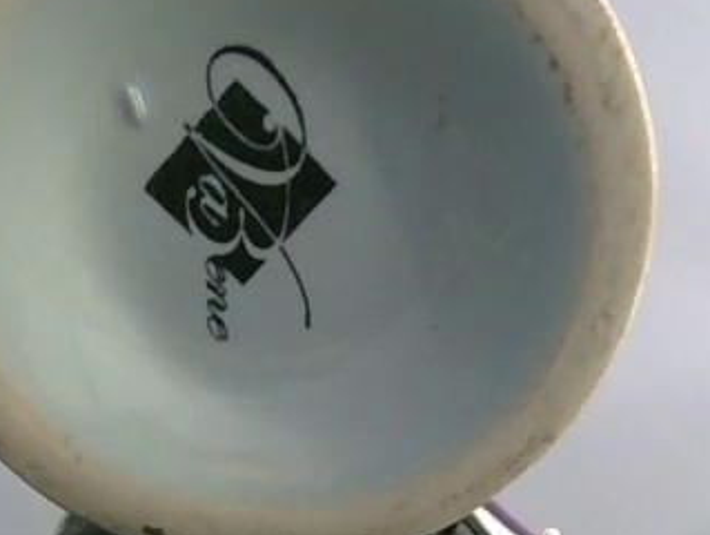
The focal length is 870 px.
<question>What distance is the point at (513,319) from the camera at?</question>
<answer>Around 7.9 cm.</answer>
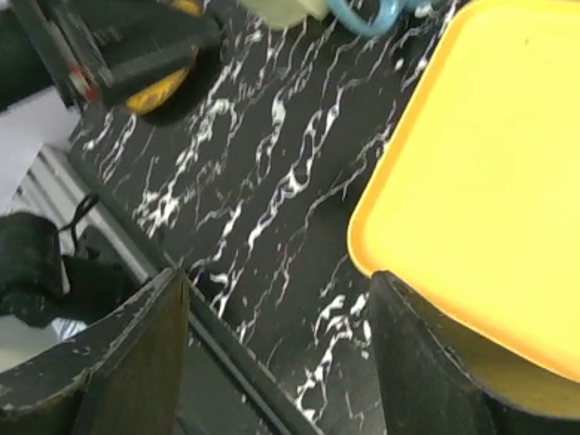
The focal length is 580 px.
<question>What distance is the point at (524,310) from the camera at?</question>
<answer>Around 34.8 cm.</answer>
